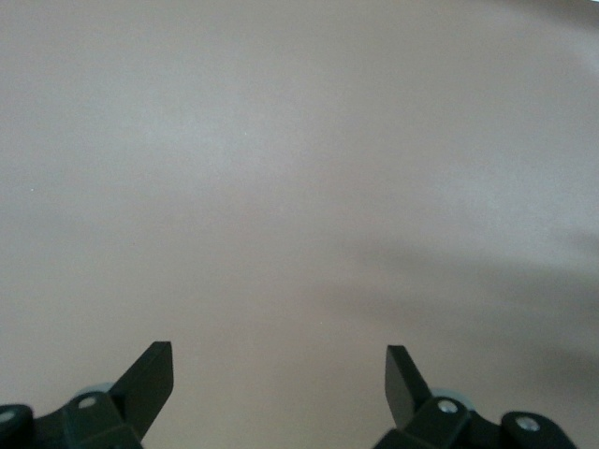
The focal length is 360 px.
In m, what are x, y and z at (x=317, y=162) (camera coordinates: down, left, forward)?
(-0.110, -0.025, 0.603)

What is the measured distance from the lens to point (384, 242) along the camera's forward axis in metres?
0.61

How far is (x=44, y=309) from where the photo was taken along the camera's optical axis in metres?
0.64

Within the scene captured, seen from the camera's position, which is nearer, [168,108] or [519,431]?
[519,431]

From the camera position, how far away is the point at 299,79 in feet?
1.95

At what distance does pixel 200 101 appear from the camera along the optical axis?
60.0 centimetres

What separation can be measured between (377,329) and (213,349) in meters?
0.29

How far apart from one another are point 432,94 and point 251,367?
0.56m

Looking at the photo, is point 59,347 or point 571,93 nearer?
point 571,93

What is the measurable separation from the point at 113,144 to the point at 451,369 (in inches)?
27.36

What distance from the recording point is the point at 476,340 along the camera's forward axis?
2.033ft

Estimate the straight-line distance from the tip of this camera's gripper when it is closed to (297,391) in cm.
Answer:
52.3

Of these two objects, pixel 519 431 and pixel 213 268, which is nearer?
pixel 519 431

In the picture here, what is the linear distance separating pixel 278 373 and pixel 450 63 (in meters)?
0.60

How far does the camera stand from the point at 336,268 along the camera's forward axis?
617 mm

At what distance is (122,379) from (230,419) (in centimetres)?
60.5

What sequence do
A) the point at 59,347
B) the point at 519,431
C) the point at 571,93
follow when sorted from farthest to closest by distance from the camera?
1. the point at 59,347
2. the point at 571,93
3. the point at 519,431

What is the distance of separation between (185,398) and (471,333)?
514mm

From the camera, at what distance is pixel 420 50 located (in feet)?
1.92

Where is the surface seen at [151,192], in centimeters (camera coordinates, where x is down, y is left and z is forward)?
(-6.2, 25.7, 61.5)

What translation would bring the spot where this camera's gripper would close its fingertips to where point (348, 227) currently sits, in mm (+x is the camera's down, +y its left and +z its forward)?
(-64, -88, 446)

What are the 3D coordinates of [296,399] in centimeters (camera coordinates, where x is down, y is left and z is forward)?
(30.3, 1.1, 63.8)

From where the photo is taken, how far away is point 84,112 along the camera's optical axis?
607 millimetres

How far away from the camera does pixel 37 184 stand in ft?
2.03

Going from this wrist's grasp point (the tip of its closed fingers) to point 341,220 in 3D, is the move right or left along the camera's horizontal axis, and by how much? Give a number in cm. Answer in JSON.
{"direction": "right", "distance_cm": 7.5}

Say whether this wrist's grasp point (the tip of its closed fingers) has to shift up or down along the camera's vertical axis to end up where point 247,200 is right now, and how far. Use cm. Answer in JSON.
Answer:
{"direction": "up", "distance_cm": 10.9}

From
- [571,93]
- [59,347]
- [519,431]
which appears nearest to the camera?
[519,431]
